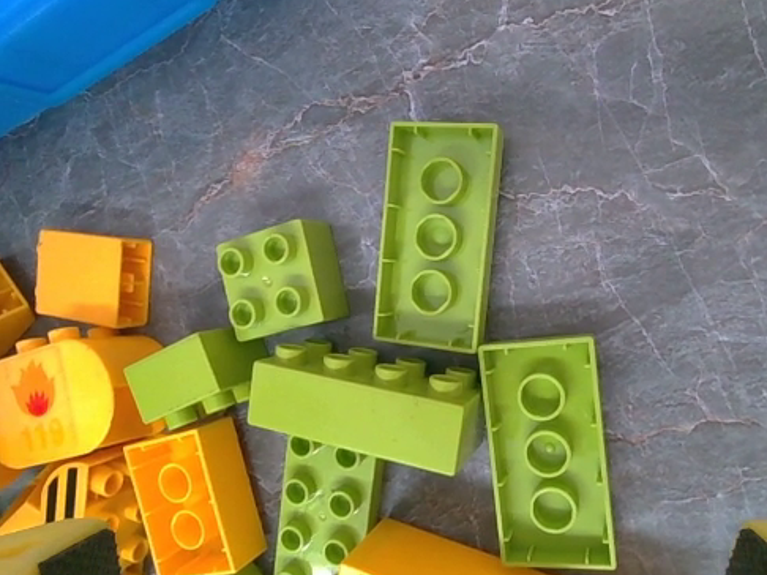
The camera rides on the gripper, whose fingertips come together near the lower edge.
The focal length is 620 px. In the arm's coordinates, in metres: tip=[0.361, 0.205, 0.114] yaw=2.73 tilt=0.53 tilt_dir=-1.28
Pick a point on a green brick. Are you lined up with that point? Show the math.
Green brick: pixel (542, 383)
Spot straight below the gripper: (528, 426)
Offset right in the image ≈ 0.003 m
Offset up in the image ≈ 0.012 m
Image right, in the arm's axes = (cos(yaw), sin(yaw)) = (cos(2.73), sin(2.73)) = (-0.916, 0.400)
Image up, in the arm's axes = (-sin(yaw), cos(yaw)) = (-0.400, -0.916)
Move = offset right × image right + offset up × image up = 0.003 × (-0.916, 0.400) + 0.012 × (-0.400, -0.916) = (-0.008, -0.010) m
Goal = tip + move = (0.361, 0.205) + (-0.008, -0.010) = (0.353, 0.195) m
Length of the move = √((-0.008)² + (-0.010)²) = 0.013 m
Lined up (within 0.02 m)? 0.013 < 0.02, so yes
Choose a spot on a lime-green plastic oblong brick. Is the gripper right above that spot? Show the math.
Lime-green plastic oblong brick: pixel (398, 414)
Spot straight below the gripper: (528, 426)
Offset right in the image ≈ -0.031 m
Offset up in the image ≈ 0.005 m
Image right, in the arm's axes = (cos(yaw), sin(yaw)) = (cos(2.73), sin(2.73)) = (-0.916, 0.400)
Image up, in the arm's axes = (-sin(yaw), cos(yaw)) = (-0.400, -0.916)
Move = offset right × image right + offset up × image up = -0.031 × (-0.916, 0.400) + 0.005 × (-0.400, -0.916) = (0.026, -0.017) m
Goal = tip + move = (0.361, 0.205) + (0.026, -0.017) = (0.387, 0.188) m
Length of the move = √(0.026² + (-0.017)²) = 0.031 m
Lined up (within 0.02 m)? 0.031 ≥ 0.02, so no
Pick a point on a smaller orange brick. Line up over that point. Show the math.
Smaller orange brick: pixel (92, 277)
Spot straight below the gripper: (528, 426)
Offset right in the image ≈ -0.153 m
Offset up in the image ≈ 0.042 m
Image right, in the arm's axes = (cos(yaw), sin(yaw)) = (cos(2.73), sin(2.73)) = (-0.916, 0.400)
Image up, in the arm's axes = (-sin(yaw), cos(yaw)) = (-0.400, -0.916)
Move = offset right × image right + offset up × image up = -0.153 × (-0.916, 0.400) + 0.042 × (-0.400, -0.916) = (0.123, -0.100) m
Goal = tip + move = (0.361, 0.205) + (0.123, -0.100) = (0.484, 0.105) m
Length of the move = √(0.123² + (-0.100)²) = 0.159 m
Lined up before the move (within 0.02 m)? 0.159 ≥ 0.02, so no
